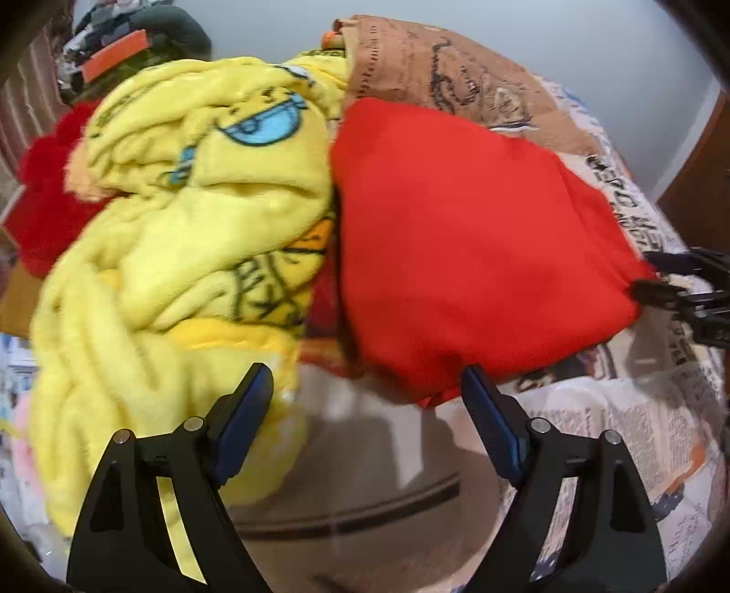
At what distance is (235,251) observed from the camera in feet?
0.391

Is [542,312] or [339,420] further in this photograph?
[339,420]

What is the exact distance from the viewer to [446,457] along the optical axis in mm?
115

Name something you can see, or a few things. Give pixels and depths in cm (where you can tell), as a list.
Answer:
- bedcover printed like newspaper [639, 434]
- orange strip [119, 55]
- brown printed cloth [456, 69]: 27.9 cm
- folded red garment [479, 256]: 11.6 cm
- crumpled yellow fleece garment [183, 228]: 11.9 cm

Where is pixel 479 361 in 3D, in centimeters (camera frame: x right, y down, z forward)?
(5.0, 2.9, 11.1)

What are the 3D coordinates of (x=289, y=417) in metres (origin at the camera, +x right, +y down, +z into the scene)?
(-0.029, 0.047, 0.098)

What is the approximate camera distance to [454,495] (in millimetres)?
100

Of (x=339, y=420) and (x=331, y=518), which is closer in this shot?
(x=331, y=518)

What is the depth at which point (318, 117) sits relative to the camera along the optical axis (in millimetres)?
174

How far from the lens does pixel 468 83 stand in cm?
29.2

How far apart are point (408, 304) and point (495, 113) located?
1.291 feet

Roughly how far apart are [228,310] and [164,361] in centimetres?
3.6

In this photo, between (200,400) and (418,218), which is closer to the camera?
(200,400)

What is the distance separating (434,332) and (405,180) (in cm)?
7.5

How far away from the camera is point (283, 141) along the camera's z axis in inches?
5.49

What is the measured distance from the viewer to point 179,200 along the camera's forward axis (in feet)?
0.432

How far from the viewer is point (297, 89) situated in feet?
0.581

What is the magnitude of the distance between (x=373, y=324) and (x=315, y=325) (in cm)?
3.6
